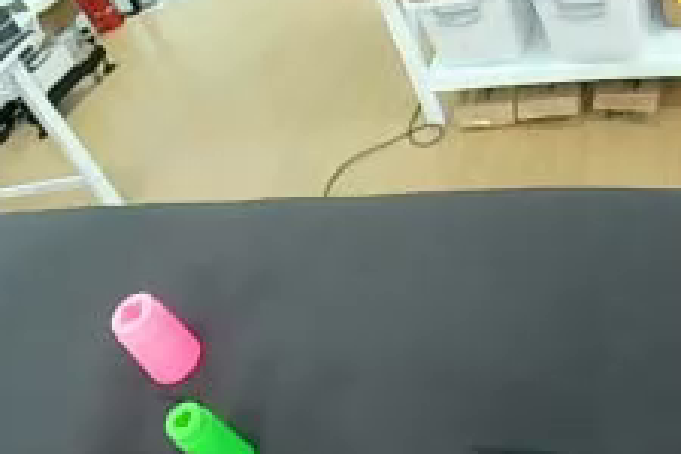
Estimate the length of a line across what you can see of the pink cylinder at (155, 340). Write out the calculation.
Real span ≈ 6.6 cm
Edge pixels: (119, 304), (190, 374)
Span in the image = √((190 − 119)² + (374 − 304)²) = 100 px
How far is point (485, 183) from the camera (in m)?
1.53
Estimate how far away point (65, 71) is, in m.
3.27
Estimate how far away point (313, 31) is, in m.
2.54
